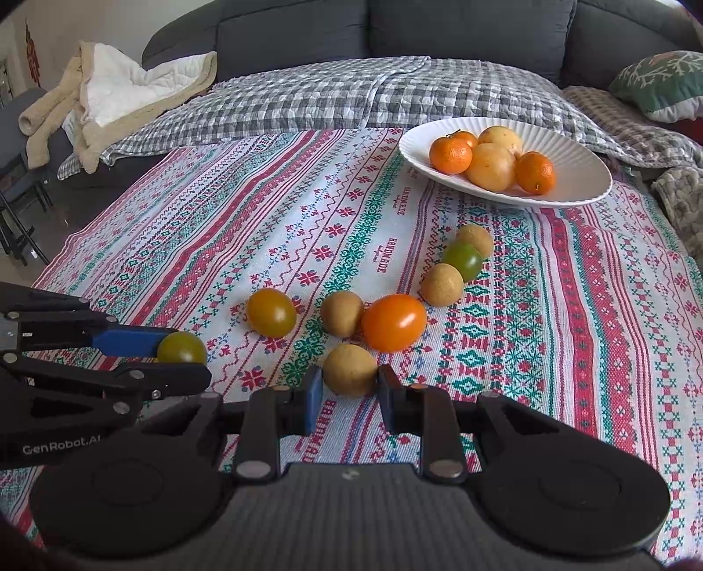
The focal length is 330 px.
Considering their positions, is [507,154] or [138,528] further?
[507,154]

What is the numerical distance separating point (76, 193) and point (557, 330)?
4.559 feet

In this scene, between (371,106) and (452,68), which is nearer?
(371,106)

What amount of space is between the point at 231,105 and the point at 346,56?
50.6 centimetres

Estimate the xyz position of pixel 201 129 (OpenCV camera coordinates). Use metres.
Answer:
(-0.279, -0.319, 0.515)

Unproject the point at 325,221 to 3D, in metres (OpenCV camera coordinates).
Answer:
(-0.020, -0.066, 0.277)

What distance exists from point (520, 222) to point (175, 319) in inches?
10.90

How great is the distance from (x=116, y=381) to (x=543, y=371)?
20.6cm

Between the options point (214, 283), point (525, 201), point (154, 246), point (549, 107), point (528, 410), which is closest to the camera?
point (528, 410)

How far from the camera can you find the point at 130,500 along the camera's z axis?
0.130 feet

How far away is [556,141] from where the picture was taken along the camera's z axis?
0.28 meters

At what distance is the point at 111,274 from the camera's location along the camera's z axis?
278 millimetres

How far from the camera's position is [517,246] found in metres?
0.22

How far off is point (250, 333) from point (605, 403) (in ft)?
0.72

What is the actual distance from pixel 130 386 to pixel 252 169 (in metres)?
0.33

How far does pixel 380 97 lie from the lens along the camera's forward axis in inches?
15.98

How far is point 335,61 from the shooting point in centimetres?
74.9

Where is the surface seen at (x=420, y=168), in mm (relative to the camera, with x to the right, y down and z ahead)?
(56, -103, 240)

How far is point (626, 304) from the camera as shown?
0.551 ft

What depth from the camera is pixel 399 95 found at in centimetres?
39.9

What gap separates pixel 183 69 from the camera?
2.927ft

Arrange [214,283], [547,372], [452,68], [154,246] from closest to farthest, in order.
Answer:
[547,372] < [214,283] < [154,246] < [452,68]

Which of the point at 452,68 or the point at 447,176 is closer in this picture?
the point at 447,176
